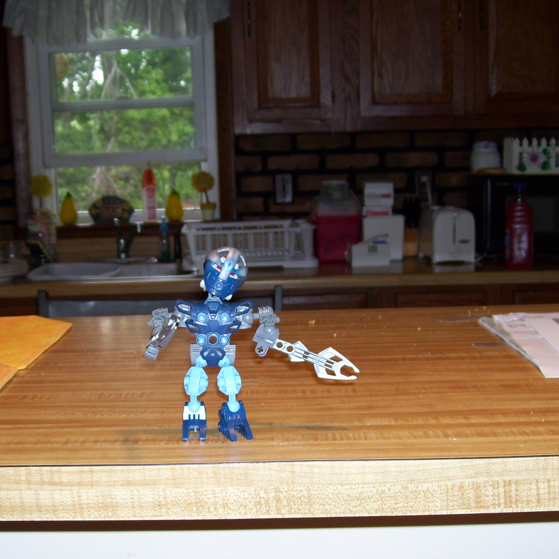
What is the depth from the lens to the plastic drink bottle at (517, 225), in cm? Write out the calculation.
Edges: (519, 182), (519, 269)
Physical span across the line of sight: about 28.7 cm
Span in the image = 269 - 182 = 87 px
Focal length: about 1010 px
Depth = focal length * physical span / span in the image = 1010 * 28.7 / 87 = 333.2 cm
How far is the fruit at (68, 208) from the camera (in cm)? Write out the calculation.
Edges: (65, 193), (75, 224)
Physical span across the line of sight: about 12.2 cm
Span in the image = sqrt((75 - 65)^2 + (224 - 193)^2) = 33 px
Depth = focal length * physical span / span in the image = 1010 * 12.2 / 33 = 373.4 cm
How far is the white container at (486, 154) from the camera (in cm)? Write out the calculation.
Edges: (470, 158), (501, 158)
Physical span across the line of sight: about 10.9 cm
Span in the image = 501 - 470 = 31 px
Depth = focal length * physical span / span in the image = 1010 * 10.9 / 31 = 355.1 cm
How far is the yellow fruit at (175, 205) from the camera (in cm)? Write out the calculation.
Edges: (173, 189), (176, 222)
Physical span across the line of sight: about 12.7 cm
Span in the image = sqrt((176 - 173)^2 + (222 - 189)^2) = 33 px
Depth = focal length * physical span / span in the image = 1010 * 12.7 / 33 = 388.7 cm
